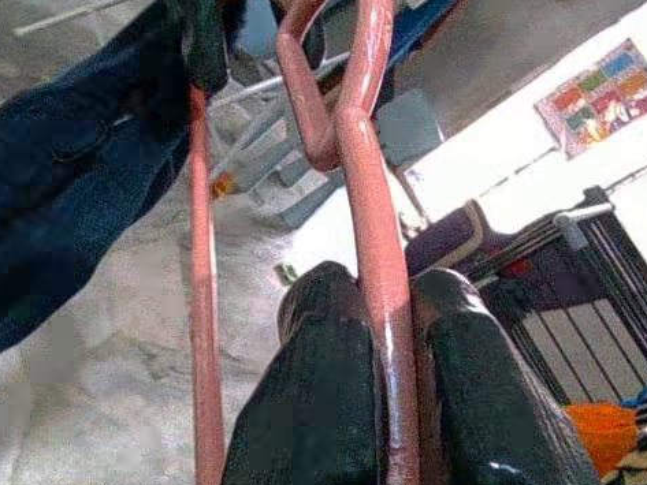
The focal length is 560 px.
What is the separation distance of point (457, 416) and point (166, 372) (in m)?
1.128

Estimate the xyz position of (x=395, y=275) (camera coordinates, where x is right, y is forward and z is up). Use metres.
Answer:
(0.012, 0.086, -0.005)

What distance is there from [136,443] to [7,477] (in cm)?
22.0

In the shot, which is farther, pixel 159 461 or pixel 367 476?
pixel 159 461

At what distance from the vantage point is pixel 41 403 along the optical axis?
87.9 cm

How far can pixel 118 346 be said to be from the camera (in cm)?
105.6

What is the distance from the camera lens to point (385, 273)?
3.38 inches

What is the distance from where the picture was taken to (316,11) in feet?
0.507

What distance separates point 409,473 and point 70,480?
940mm

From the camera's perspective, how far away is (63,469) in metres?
0.850

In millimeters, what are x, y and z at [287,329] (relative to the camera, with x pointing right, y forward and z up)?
(-5, 77, -12)

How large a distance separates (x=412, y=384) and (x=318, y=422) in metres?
0.022

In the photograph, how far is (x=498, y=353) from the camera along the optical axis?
67mm

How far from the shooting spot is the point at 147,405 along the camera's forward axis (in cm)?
103.1

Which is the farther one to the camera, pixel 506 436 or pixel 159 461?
pixel 159 461

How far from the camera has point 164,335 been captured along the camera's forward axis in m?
1.168

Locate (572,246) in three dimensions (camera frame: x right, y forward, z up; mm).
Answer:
(363, 792, -6)

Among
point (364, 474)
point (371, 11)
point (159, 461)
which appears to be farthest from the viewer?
point (159, 461)

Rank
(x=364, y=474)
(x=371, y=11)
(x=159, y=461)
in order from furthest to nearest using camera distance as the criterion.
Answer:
(x=159, y=461) → (x=371, y=11) → (x=364, y=474)

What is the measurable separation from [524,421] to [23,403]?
964 millimetres

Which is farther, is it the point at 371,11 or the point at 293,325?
the point at 371,11

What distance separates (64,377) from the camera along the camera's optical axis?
933 mm

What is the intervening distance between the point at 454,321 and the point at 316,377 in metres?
0.021
